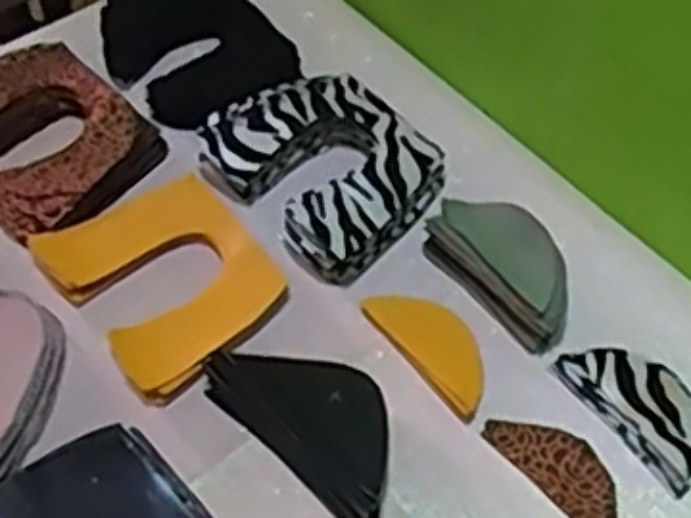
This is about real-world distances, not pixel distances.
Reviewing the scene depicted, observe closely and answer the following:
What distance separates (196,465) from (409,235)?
0.754 feet

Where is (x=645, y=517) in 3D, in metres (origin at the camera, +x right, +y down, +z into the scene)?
(0.186, 0.160, 0.647)

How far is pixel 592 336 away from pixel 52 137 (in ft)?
1.47

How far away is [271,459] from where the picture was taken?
2.226ft

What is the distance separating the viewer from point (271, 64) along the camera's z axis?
872mm

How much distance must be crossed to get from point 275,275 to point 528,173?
9.52 inches

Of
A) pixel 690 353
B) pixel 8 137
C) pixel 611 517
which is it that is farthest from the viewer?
pixel 8 137

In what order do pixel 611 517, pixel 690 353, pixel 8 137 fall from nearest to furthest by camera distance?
1. pixel 611 517
2. pixel 690 353
3. pixel 8 137

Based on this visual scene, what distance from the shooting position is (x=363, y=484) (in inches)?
25.53

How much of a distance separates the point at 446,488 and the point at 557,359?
123 millimetres

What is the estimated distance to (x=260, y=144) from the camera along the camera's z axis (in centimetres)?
79.2

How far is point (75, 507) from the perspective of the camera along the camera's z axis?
62.8 centimetres

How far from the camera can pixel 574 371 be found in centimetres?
69.9

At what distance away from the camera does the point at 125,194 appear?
2.707 ft

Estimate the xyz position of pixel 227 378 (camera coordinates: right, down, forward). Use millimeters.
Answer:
(-77, 78, 701)

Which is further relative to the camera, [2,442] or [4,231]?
[4,231]

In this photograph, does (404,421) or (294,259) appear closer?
(404,421)

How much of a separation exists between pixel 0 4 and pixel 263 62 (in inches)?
12.02

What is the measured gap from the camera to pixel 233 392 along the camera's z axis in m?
0.69

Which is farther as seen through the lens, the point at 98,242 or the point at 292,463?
the point at 98,242

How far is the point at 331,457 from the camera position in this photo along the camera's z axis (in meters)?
0.66

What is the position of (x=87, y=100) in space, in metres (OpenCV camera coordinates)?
(-0.198, -0.122, 0.844)

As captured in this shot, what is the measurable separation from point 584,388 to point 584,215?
0.18 meters
